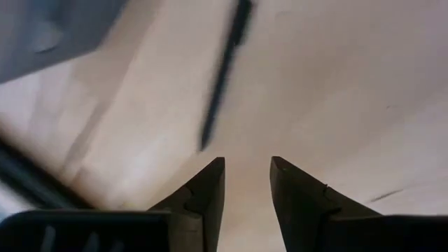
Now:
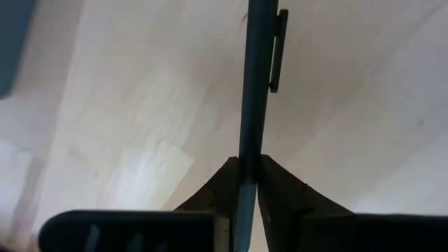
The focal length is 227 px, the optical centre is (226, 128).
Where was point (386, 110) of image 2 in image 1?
[370, 95]
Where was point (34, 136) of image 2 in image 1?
[105, 84]
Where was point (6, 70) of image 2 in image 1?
[104, 31]
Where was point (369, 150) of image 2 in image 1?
[356, 124]
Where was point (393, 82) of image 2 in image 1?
[377, 74]
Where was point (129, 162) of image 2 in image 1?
[174, 113]
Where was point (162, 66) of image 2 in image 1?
[215, 42]
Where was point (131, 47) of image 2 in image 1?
[196, 26]
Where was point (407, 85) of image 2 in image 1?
[387, 78]
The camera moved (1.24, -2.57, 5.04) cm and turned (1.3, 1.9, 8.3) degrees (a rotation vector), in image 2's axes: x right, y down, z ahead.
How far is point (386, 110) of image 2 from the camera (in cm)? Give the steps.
Same point in image 1: (370, 95)
Lens distortion: small
Corrected for the turn = (370, 95) rotated by (-1.3, -1.9, -8.3) degrees = (353, 81)
Shift in x = 353 − 386 = -33 px
Pixels from centre = 353 − 226 = 127 px
Depth = (focal length × move right − pixels from centre × move ahead) / shift = (227 × 1.24 − 127 × 5.04) / (-33) = (281.48 − 640.08) / (-33) = -358.6 / (-33) = 10.9 cm
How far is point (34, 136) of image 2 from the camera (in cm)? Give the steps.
Same point in image 1: (105, 84)
Lens distortion: small
Corrected for the turn = (105, 84) rotated by (-1.3, -1.9, -8.3) degrees = (91, 107)
Shift in x = 91 − 34 = 57 px
Pixels from centre = 91 − 226 = -135 px
Depth = (focal length × move right − pixels from centre × move ahead) / shift = (227 × 1.24 − (-135) × 5.04) / 57 = (281.48 − (-680.4)) / 57 = 961.88 / 57 = 16.9 cm
